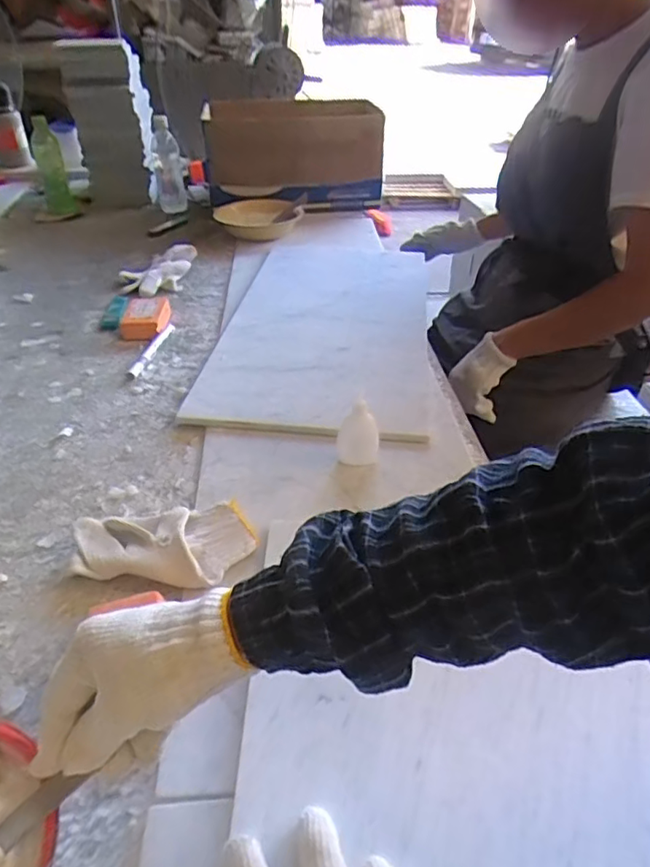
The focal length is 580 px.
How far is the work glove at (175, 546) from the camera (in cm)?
54.4
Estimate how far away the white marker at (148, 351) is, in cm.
87.8
